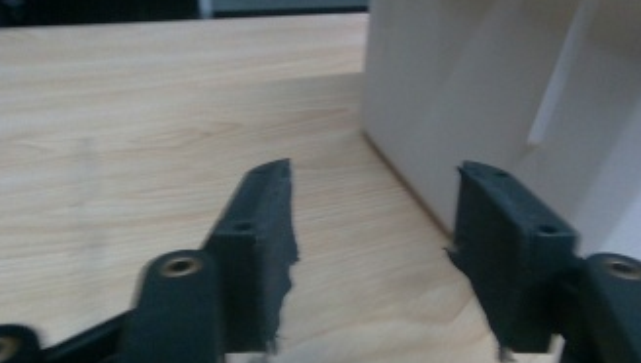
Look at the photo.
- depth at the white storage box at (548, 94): 12.8 centimetres
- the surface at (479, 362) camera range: 14.5 centimetres
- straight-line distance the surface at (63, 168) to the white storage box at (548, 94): 21.9 centimetres
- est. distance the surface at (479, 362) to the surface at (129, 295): 12.8 centimetres
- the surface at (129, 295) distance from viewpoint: 15.9 centimetres
